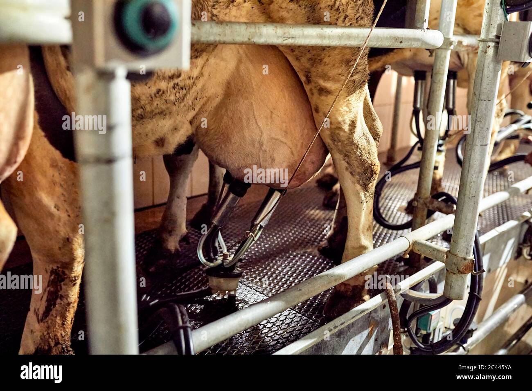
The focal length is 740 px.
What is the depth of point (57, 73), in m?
1.306
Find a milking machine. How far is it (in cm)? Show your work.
Position in the image: (214, 264)
Edges: (145, 334), (269, 189)
Size in the image = √((269 - 145)² + (334 - 189)²) = 191 px
Actual size ≈ 42.0 cm
Depth = focal length × actual size / size in the image = 740 × 42.0 / 191 = 162.7 cm
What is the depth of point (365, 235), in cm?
172.1
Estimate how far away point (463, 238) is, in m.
1.489
